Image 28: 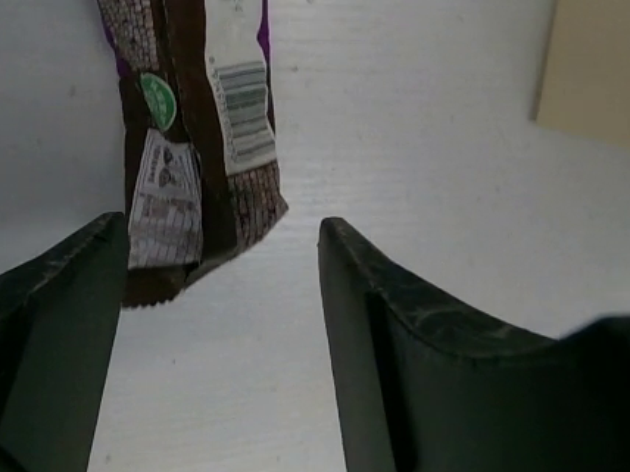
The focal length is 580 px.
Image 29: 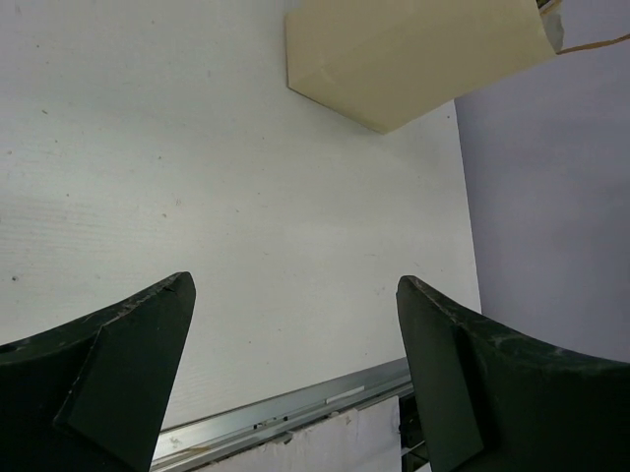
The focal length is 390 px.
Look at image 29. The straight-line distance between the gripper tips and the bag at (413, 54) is 36.5 centimeters.
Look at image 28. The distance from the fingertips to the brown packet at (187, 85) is 4.1 centimeters.
